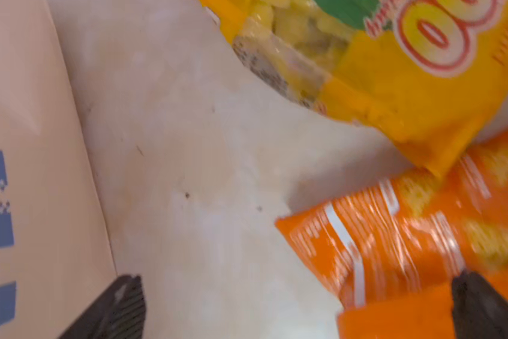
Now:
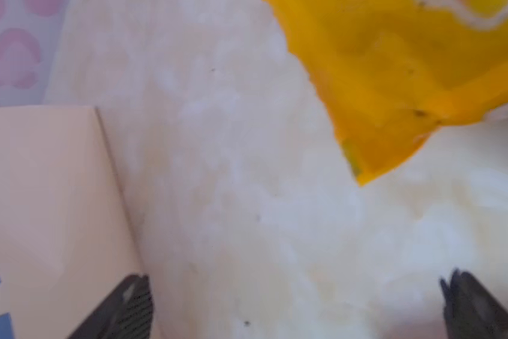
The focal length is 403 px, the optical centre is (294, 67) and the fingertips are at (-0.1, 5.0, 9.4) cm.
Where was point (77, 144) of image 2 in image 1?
[34, 29]
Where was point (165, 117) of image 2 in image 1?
[132, 18]
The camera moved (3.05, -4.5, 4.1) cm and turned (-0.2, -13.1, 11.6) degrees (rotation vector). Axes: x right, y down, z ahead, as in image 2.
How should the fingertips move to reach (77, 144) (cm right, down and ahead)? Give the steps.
Same point in image 1: (34, 29)
Lens distortion: small, but non-square pixels can throw off triangulation
Depth: about 25.9 cm
Right of the camera: about -14.0 cm
Down from the camera: about 4.7 cm
From the fingertips = (right, down, depth) - fingertips = (-14.0, 4.7, 25.9) - (-0.1, 5.0, 9.4) = (-13.9, -0.3, 16.5) cm
Would the fingertips close on that exact spot? no
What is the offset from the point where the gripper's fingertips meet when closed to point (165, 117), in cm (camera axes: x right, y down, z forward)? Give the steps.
Same point in image 1: (132, 18)
Lens distortion: small, but non-square pixels can throw off triangulation
Depth: about 25.2 cm
Right of the camera: about -8.1 cm
Down from the camera: about 2.9 cm
From the fingertips = (right, down, depth) - fingertips = (-8.1, 2.9, 25.2) - (-0.1, 5.0, 9.4) = (-8.0, -2.1, 15.8) cm
Would the fingertips close on that exact spot? no
